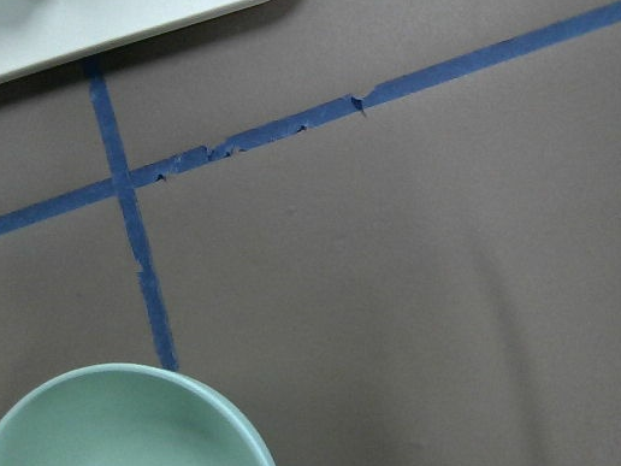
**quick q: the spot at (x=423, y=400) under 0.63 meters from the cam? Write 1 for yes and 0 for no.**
1

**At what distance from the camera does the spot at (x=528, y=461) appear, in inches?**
~9.7 inches

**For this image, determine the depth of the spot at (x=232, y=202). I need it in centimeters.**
~28.1 centimeters

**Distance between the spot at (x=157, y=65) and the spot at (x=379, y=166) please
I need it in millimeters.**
~129 millimeters

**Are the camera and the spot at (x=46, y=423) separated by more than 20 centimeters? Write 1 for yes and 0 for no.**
1

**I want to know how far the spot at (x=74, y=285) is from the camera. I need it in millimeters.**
~288 millimeters

